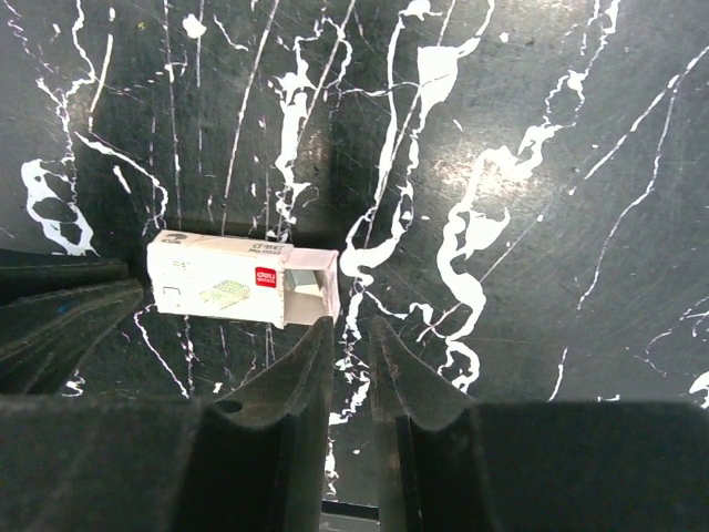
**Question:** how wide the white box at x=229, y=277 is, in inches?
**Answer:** I'd estimate 1.3 in.

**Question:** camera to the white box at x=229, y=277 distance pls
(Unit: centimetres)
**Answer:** I'd say 16.8 cm.

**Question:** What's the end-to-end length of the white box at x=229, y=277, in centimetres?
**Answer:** 7.5 cm, roughly.

